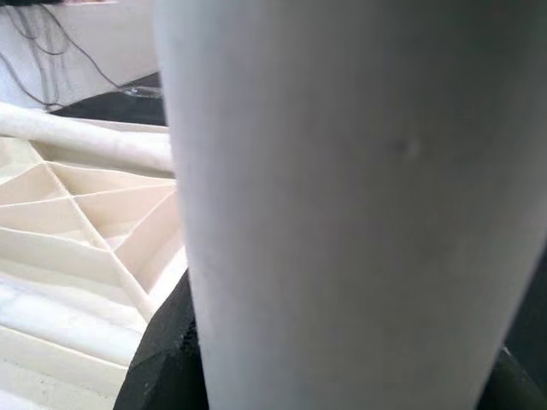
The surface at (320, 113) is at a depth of 1.6 in.
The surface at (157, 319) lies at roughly 2.7 in from the camera.
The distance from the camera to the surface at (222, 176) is 1.9 in.
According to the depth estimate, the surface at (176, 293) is 3.0 in from the camera.
